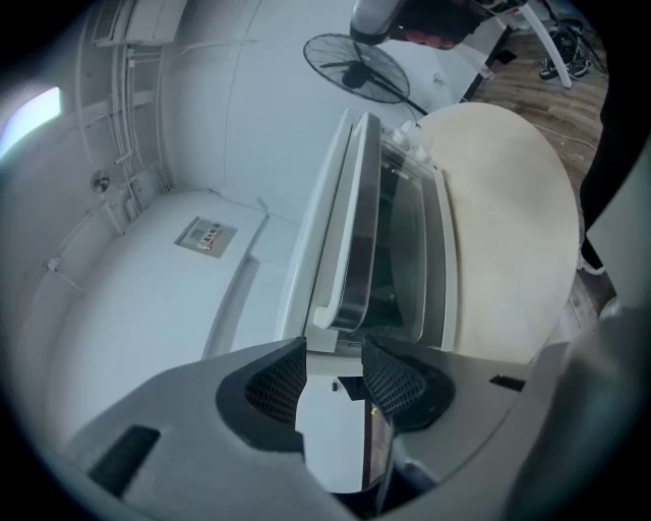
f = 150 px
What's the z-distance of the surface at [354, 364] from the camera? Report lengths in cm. 14.1
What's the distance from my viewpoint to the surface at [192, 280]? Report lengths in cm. 106.3
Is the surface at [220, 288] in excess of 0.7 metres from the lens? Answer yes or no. yes
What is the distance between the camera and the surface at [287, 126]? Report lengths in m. 1.160
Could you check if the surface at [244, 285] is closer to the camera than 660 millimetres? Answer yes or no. no
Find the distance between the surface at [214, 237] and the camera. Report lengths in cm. 137.8
